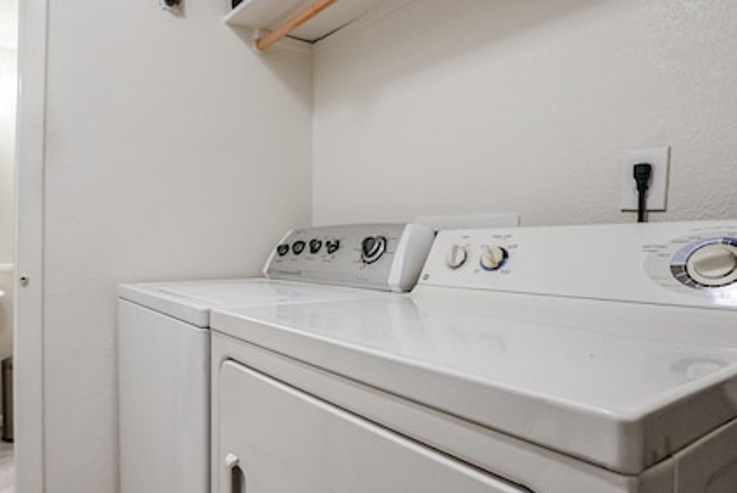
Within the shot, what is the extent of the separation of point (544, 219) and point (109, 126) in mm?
1262

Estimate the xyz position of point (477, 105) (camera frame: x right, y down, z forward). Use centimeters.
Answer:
(28, -38, 137)

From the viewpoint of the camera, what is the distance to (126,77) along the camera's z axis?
1.45 meters

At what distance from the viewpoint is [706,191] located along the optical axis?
1.01 m

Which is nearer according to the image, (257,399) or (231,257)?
(257,399)

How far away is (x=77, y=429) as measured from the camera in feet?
4.34

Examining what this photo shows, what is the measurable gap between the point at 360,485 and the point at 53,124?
4.37 feet

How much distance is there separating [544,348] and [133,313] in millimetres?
1063

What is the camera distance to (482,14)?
4.47ft

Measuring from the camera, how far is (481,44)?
137 cm

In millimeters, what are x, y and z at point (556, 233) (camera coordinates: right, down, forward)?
(361, -24, 1022)

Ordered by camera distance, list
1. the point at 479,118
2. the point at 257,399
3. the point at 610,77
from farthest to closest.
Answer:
the point at 479,118
the point at 610,77
the point at 257,399

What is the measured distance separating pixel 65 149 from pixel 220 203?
510mm

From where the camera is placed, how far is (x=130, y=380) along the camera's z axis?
1264 mm

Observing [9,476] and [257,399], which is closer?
[257,399]

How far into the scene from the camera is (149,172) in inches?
58.3

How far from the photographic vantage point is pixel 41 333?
49.7 inches

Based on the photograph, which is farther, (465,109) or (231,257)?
(231,257)

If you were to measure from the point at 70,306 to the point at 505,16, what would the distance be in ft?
4.73

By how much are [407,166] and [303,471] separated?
3.56 feet

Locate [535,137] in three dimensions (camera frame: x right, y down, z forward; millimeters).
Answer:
(393, -263, 1256)

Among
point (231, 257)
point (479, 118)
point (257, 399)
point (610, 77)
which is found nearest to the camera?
point (257, 399)

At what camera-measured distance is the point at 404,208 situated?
1561mm
